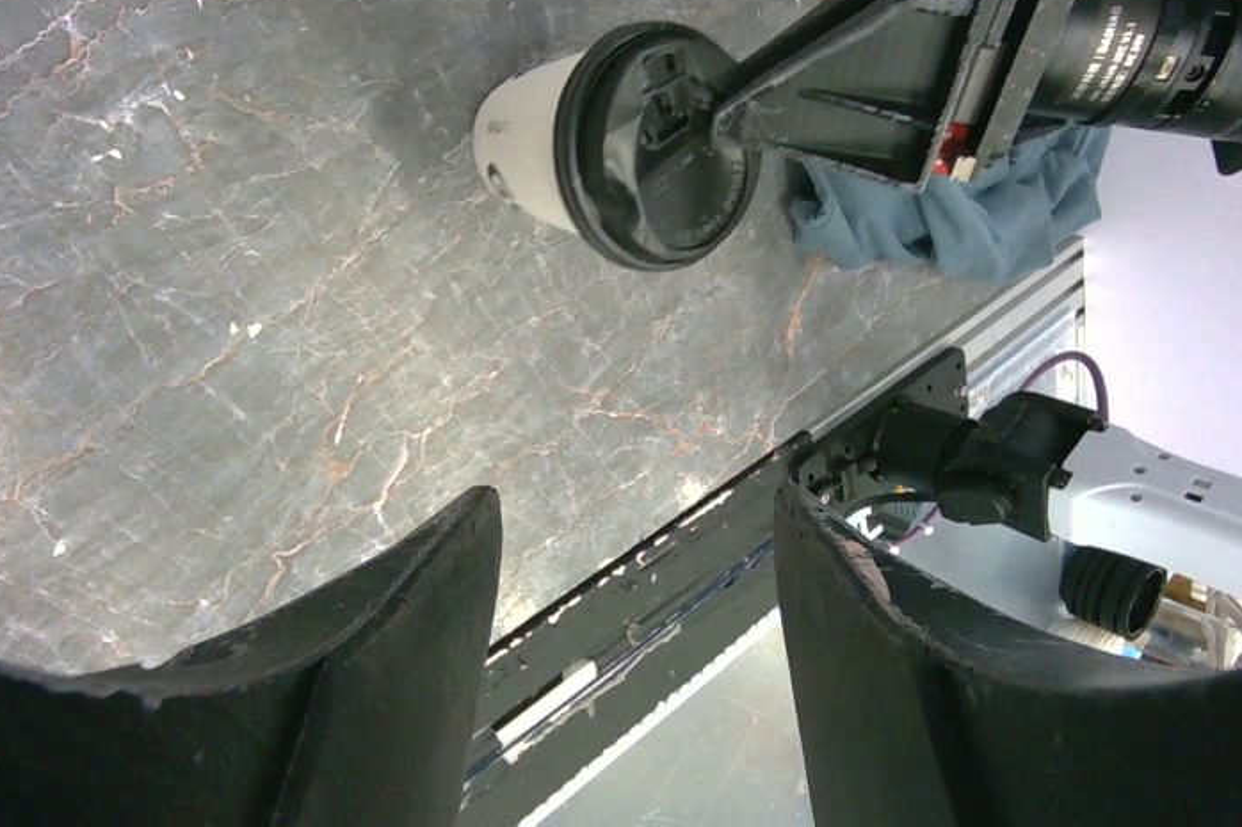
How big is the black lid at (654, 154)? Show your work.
Actual span ≈ 8.5 cm
Edge pixels: (622, 27), (683, 266)
Span in pixels = √((683 − 622)² + (266 − 27)²) = 247 px
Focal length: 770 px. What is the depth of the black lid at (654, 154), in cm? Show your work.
Depth = focal length × actual span / span in pixels = 770 × 8.5 / 247 = 26.5 cm
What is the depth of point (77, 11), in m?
0.264
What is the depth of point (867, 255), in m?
0.492
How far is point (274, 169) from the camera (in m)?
0.311
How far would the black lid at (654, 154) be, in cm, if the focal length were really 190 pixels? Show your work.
Depth = focal length × actual span / span in pixels = 190 × 8.5 / 247 = 6.5 cm
